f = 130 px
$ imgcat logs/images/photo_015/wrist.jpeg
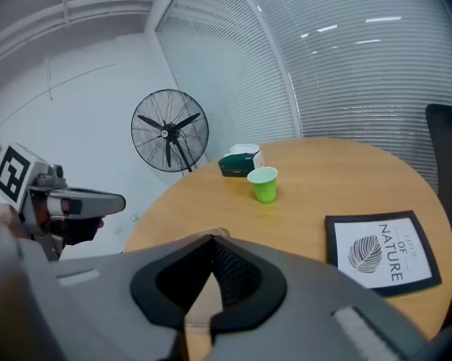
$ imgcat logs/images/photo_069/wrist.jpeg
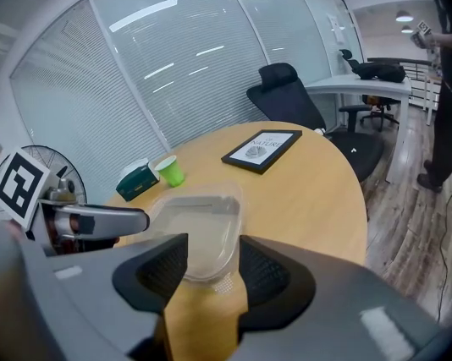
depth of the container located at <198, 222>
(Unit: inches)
7.9
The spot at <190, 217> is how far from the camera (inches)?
8.3
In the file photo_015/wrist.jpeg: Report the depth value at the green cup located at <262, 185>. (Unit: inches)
11.5
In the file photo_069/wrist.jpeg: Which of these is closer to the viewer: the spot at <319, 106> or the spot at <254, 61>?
spot at <254, 61>
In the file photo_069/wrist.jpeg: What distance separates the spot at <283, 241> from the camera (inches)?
5.9
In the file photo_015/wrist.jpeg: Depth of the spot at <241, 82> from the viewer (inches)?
30.1
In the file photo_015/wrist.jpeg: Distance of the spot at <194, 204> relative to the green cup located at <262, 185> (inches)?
9.7
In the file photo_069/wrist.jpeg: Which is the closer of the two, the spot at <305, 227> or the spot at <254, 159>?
spot at <305, 227>
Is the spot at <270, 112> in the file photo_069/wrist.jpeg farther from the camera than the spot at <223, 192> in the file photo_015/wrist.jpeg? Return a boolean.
True
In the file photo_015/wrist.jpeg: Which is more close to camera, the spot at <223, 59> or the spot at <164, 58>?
spot at <223, 59>
